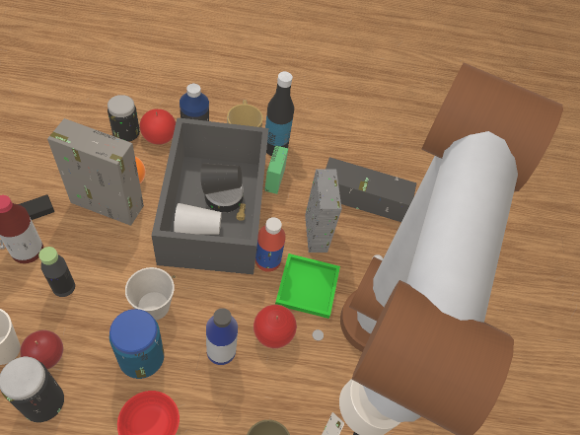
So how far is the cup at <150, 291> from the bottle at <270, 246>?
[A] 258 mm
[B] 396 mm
[A]
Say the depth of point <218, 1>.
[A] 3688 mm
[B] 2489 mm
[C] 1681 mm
[C]
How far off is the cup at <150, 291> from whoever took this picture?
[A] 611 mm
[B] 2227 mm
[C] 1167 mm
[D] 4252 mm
[C]
